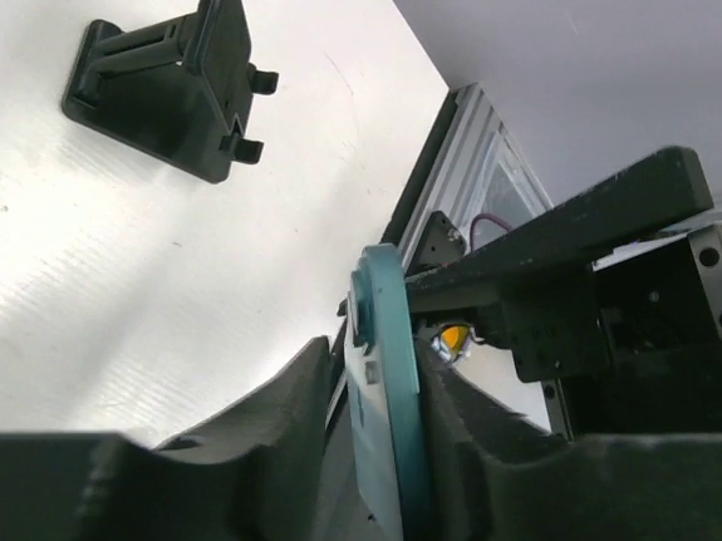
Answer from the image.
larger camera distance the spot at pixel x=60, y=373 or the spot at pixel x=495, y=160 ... The spot at pixel x=495, y=160.
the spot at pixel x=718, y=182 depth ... 65 cm.
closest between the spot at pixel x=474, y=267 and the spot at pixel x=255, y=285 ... The spot at pixel x=474, y=267.
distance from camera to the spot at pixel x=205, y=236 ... 37 cm.
